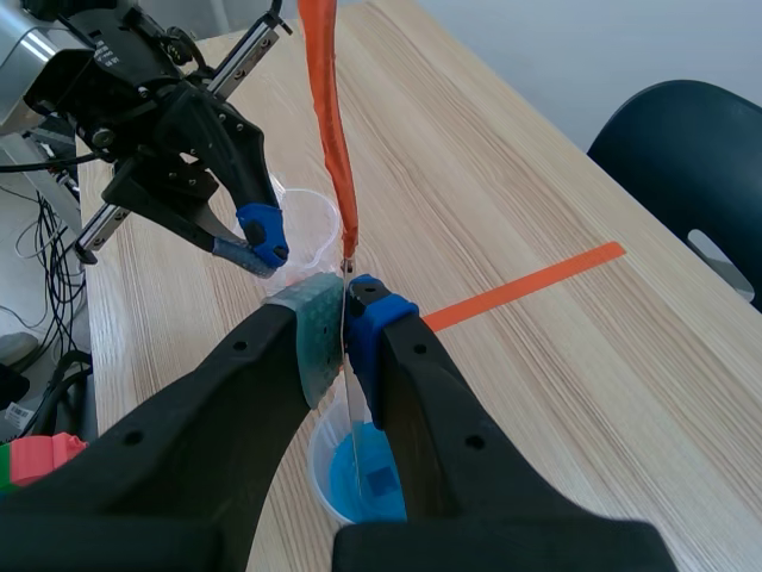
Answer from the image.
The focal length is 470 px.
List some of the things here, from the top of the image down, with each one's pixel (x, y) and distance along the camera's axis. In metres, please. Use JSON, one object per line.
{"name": "black chair", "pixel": [689, 153], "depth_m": 0.536}
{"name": "clear plastic cup", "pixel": [311, 221], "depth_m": 0.463}
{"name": "orange tape strip", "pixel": [443, 318], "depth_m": 0.452}
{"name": "red plastic block", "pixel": [32, 458], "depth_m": 0.356}

